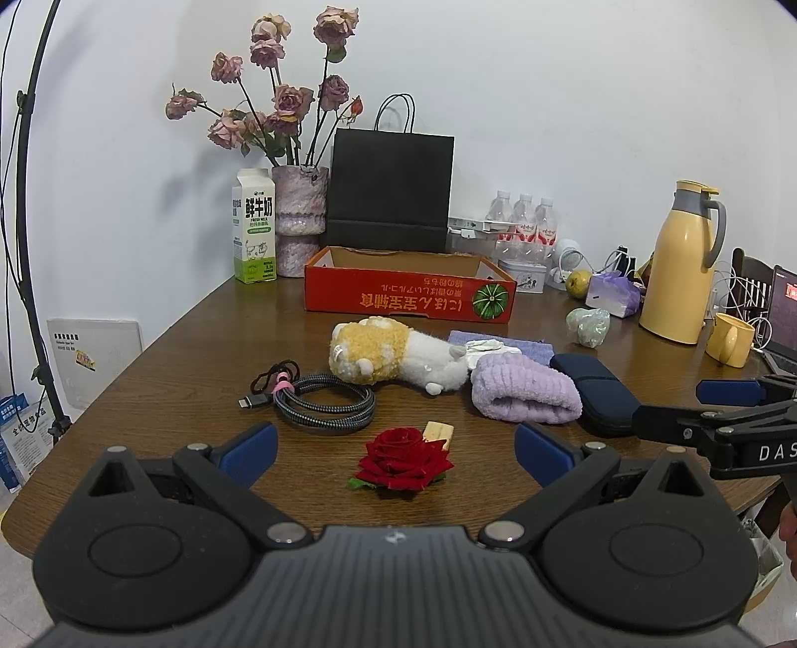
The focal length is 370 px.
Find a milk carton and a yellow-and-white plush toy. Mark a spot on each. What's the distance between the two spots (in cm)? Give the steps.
Milk carton: at (253, 190), depth: about 64.2 cm
Yellow-and-white plush toy: at (374, 349), depth: about 31.6 cm
Gap across the image: about 38.6 cm
Depth gap = 64.2 - 31.6 = 32.6 cm
Distance = sqrt(gap across the image^2 + depth gap^2) = sqrt(38.6^2 + 32.6^2) = 50.5 cm
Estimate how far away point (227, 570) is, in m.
0.045
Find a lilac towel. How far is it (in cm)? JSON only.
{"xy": [513, 388], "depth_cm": 29.9}
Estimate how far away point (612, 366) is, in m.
0.445
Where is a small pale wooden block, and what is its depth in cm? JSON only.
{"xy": [436, 430], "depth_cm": 28.1}
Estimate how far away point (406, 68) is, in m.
0.720
